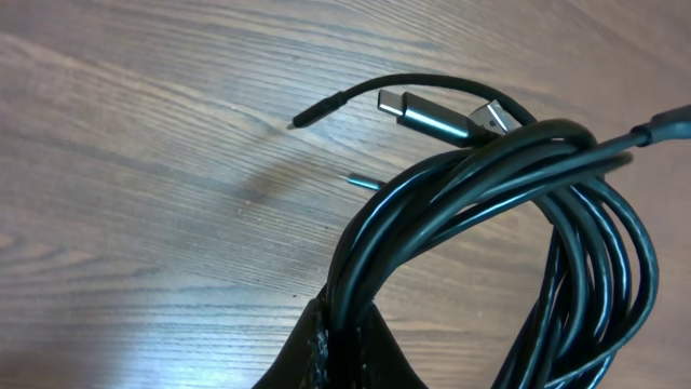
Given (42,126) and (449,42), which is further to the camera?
(449,42)

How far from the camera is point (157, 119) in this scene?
0.309m

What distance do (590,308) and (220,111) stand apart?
1.000ft

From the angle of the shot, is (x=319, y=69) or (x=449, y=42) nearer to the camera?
(x=319, y=69)

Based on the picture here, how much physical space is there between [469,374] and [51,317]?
1.410 feet

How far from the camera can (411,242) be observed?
0.089 meters

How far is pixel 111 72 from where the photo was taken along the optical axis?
29.8 centimetres

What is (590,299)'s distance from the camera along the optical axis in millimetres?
119

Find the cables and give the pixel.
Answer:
(486, 205)

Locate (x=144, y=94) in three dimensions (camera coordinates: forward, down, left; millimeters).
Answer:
(305, -88, 177)

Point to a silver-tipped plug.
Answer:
(432, 117)

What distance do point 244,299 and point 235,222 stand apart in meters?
0.078

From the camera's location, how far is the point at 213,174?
32.4 centimetres

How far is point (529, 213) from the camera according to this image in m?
0.402

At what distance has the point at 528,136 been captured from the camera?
0.098 m

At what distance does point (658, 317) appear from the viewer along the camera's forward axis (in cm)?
46.2

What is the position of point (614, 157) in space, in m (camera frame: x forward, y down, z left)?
(0.103, -0.011, -0.079)

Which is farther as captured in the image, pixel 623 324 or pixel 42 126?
pixel 42 126

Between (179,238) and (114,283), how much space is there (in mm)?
70
